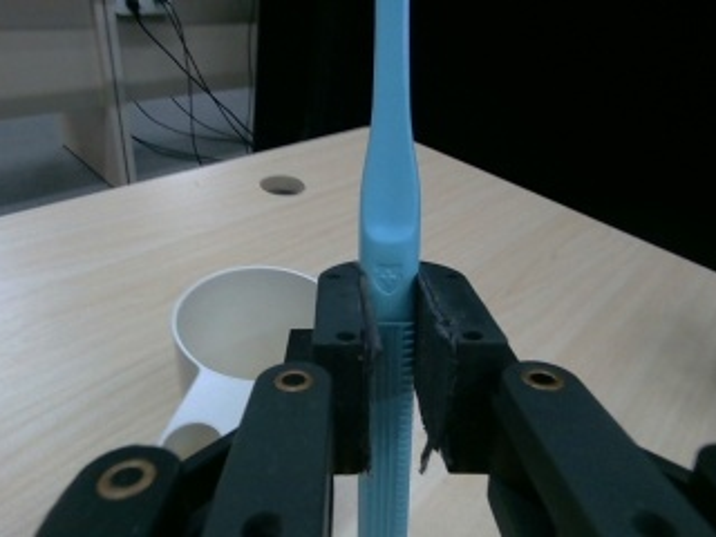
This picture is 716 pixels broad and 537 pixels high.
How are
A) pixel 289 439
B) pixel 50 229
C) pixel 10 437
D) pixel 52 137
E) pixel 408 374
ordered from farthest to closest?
1. pixel 52 137
2. pixel 50 229
3. pixel 10 437
4. pixel 408 374
5. pixel 289 439

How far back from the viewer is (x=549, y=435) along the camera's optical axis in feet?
0.191

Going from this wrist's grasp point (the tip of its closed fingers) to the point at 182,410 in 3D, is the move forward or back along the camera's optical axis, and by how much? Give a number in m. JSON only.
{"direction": "forward", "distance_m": 0.052}

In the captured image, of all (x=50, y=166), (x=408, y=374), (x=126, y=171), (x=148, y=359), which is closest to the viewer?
(x=408, y=374)

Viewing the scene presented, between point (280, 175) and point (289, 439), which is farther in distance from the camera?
point (280, 175)

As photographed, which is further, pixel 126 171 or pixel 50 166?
pixel 50 166

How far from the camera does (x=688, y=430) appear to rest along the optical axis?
321 mm

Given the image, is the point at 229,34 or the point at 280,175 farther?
the point at 229,34

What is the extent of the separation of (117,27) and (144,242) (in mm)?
1230

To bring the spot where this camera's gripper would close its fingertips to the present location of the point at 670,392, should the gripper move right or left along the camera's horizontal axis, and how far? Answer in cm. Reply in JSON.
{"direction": "right", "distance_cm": 21.4}

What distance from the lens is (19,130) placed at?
72.37 inches

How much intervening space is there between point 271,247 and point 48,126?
77.02 inches

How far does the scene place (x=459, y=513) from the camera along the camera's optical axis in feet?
0.822

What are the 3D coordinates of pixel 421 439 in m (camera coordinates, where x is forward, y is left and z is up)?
(0.286, -0.037, -0.101)

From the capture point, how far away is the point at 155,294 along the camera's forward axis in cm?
35.6

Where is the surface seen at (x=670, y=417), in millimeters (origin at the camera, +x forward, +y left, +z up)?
(328, -210, -100)

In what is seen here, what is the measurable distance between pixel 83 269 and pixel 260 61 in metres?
1.254

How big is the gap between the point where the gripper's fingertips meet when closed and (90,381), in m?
0.246

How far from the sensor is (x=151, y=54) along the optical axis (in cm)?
143.7

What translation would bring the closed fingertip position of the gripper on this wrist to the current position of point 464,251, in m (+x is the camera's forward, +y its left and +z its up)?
(0.353, -0.094, 0.024)

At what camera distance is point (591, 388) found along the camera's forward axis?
1.114 ft

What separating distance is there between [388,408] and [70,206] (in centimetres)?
43.9

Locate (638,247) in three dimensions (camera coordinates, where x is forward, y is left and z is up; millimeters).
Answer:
(521, -300, 23)

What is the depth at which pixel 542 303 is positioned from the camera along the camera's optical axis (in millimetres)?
414

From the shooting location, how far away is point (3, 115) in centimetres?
123.5

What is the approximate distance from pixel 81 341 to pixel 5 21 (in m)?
1.248

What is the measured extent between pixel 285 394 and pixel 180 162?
187.0 centimetres
